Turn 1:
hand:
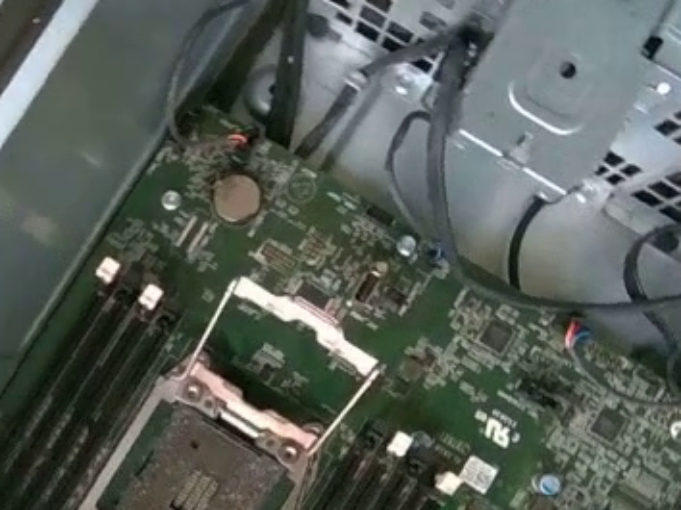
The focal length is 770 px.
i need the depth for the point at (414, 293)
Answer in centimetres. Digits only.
32.8
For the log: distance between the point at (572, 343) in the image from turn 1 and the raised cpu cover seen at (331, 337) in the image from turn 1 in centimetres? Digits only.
9.4
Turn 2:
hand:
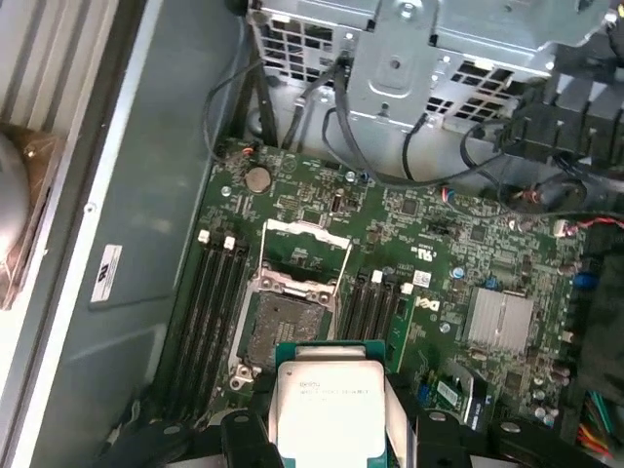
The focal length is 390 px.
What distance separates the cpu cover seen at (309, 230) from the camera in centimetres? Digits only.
30.9
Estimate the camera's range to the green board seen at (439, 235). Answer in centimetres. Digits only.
30.7
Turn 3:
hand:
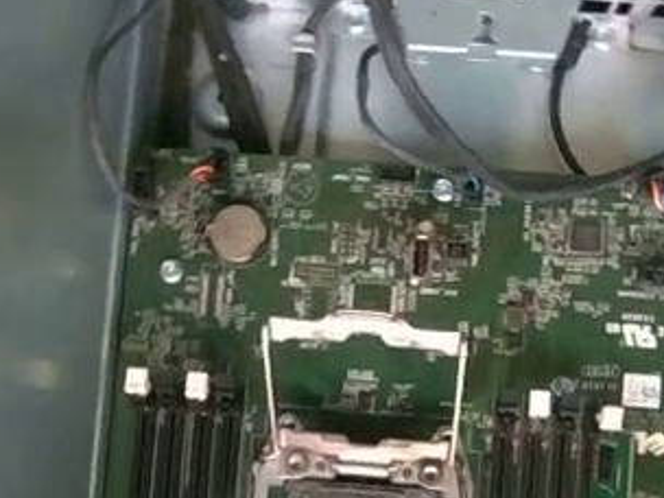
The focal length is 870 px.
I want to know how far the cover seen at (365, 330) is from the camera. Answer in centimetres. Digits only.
30.4
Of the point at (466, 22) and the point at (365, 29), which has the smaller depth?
point at (466, 22)
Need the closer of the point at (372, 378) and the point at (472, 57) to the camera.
point at (472, 57)
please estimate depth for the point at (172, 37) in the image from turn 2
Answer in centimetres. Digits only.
20.8
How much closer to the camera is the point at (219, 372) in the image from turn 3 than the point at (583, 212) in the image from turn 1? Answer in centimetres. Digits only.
4.9
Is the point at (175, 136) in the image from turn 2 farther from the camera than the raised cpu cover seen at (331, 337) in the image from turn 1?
no
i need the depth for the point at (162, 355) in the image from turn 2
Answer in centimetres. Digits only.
30.5
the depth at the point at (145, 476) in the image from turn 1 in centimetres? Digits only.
29.8
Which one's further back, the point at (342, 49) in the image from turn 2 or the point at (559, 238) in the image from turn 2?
point at (559, 238) in the image from turn 2
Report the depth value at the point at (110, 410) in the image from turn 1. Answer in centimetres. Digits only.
30.1
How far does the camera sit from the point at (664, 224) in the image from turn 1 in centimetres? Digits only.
36.0
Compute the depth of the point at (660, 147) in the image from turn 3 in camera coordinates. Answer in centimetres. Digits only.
31.7
